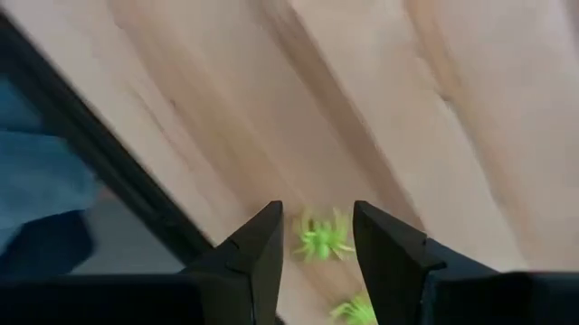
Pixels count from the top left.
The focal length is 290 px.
<question>After swapping the positions of the black frame rail near <109, 171> and the yellow-green spider near <317, 239> in an editor, which side of the yellow-green spider near <317, 239> is the black frame rail near <109, 171> on, left or right?</question>
<answer>right</answer>
<question>If a cover slid in from the right edge of the image, would the yellow-green spider near <317, 239> be hidden after or before the black frame rail near <109, 171>?</question>
<answer>before</answer>
